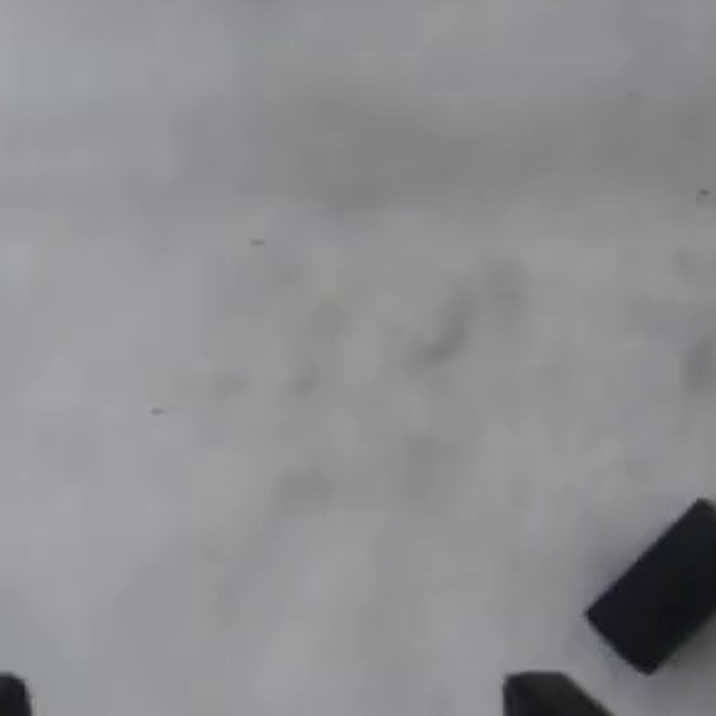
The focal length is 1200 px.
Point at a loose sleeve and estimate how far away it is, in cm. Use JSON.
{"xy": [677, 587], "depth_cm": 23.8}
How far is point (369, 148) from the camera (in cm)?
28.7
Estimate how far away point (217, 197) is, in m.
0.301
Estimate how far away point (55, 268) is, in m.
0.317
